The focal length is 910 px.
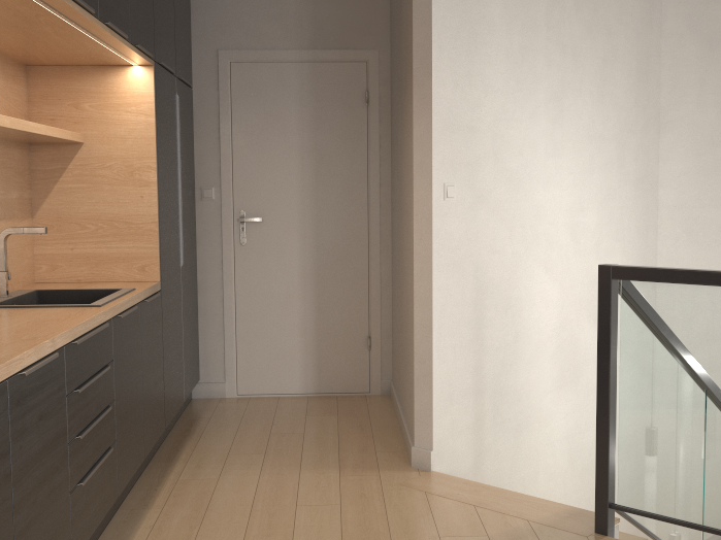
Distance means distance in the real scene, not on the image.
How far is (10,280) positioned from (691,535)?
320 centimetres

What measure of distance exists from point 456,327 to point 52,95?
219 cm

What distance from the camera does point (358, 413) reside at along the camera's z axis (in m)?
5.26

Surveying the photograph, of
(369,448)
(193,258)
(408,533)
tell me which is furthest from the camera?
(193,258)

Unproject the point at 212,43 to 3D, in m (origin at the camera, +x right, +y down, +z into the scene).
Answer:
(-0.89, -1.37, 5.53)

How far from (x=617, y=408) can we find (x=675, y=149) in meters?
2.78

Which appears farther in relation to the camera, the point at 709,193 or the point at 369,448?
the point at 709,193

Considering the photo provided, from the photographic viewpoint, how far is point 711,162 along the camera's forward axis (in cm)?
569

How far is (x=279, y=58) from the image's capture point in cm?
554

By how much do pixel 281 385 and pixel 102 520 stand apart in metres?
2.32

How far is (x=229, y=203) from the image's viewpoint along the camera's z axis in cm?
560

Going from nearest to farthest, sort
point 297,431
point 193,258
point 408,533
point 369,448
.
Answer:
point 408,533 < point 369,448 < point 297,431 < point 193,258

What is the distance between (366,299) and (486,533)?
8.09ft

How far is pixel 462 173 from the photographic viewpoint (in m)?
4.21

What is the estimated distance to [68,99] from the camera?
170 inches

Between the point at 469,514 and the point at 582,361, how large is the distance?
5.80ft

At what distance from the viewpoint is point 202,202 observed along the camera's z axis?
5610 millimetres

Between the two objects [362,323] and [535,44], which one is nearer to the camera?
[535,44]

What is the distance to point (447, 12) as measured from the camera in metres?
4.06

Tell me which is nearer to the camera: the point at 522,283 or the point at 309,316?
the point at 522,283

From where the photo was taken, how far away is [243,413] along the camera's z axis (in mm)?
5288

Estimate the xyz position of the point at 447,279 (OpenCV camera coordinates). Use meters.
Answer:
(0.40, 0.04, 4.17)

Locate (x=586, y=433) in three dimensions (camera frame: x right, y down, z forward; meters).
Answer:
(1.28, 0.93, 5.18)
